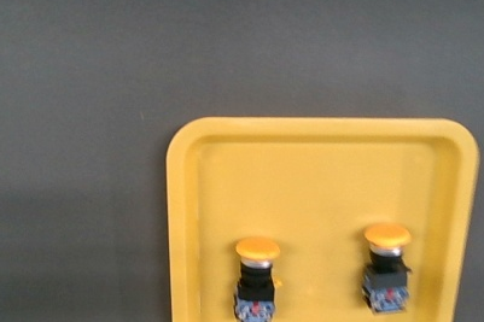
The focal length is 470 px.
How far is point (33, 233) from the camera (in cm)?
42.9
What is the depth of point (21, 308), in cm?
45.1
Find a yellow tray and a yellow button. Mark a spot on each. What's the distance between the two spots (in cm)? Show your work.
Yellow tray: at (303, 185), depth ≈ 42.7 cm
Yellow button: at (382, 234), depth ≈ 42.2 cm
Difference across the image ≈ 8.3 cm
Depth difference = 42.7 − 42.2 = 0.5 cm
Distance = √(difference across the image² + depth difference²) = √(8.3² + 0.5²) = 8.3 cm
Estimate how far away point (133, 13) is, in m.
0.379
